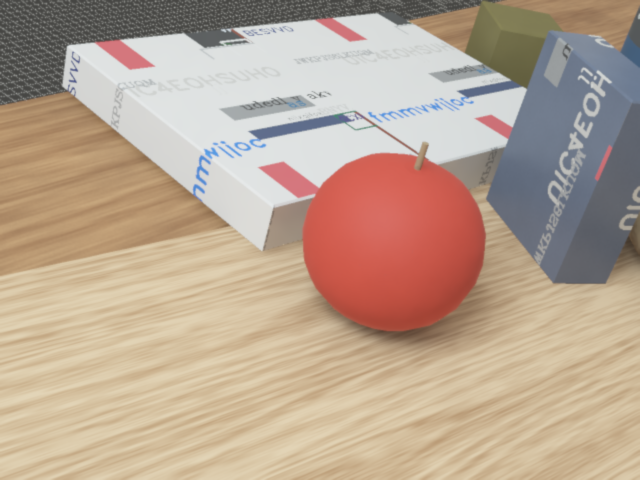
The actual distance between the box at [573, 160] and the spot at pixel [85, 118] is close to 215 mm.
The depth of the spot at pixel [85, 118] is 470 mm.
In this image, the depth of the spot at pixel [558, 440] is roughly 355 mm.
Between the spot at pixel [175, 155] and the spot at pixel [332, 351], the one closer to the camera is the spot at pixel [332, 351].
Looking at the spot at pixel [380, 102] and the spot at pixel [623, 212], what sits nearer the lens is the spot at pixel [623, 212].
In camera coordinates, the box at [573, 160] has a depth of 431 mm.
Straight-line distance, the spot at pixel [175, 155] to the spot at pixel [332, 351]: 120 mm.
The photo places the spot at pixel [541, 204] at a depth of 451 mm.
